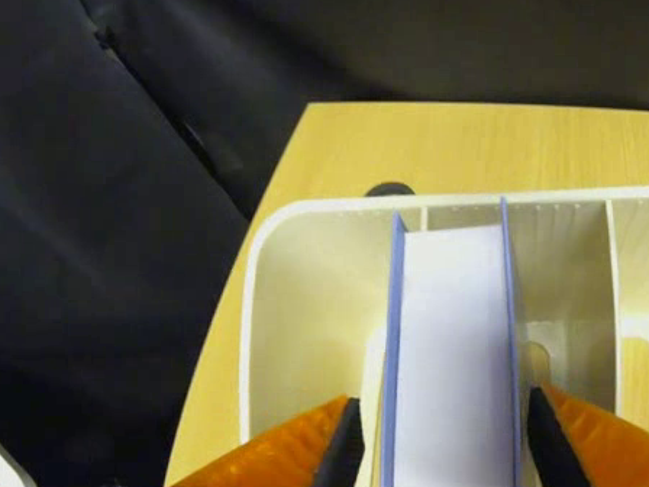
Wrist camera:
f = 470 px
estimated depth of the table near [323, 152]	51.5cm.
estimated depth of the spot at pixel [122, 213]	68.3cm.
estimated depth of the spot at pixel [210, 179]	74.4cm.
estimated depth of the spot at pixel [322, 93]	53.8cm.
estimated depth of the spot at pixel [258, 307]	22.5cm.
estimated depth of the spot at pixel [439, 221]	19.7cm.
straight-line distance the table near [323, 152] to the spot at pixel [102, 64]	34.7cm.
